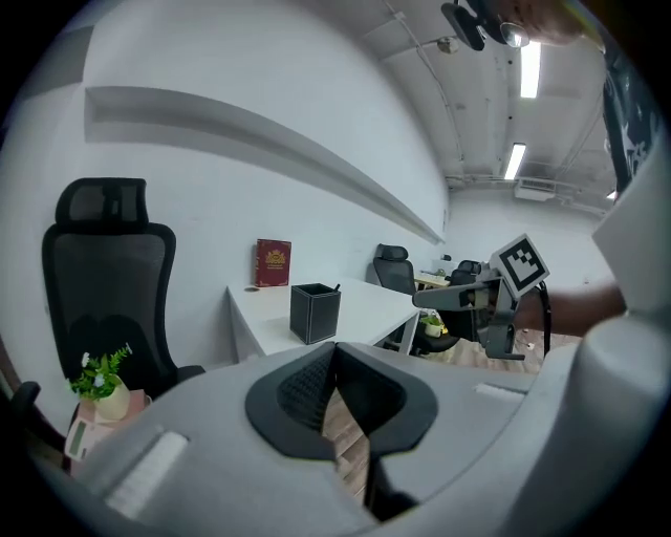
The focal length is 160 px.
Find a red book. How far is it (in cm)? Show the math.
Location: (274, 254)
Endpoints: (255, 263), (289, 264)
Apparent size = sqrt((289 - 255)^2 + (264 - 263)^2) = 34 px
Real size: about 15.7 cm
Distance = focal length * real size / apparent size = 160 * 15.7 / 34 = 73.9 cm
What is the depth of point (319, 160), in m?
0.835
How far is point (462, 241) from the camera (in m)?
3.500
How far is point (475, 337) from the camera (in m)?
0.185
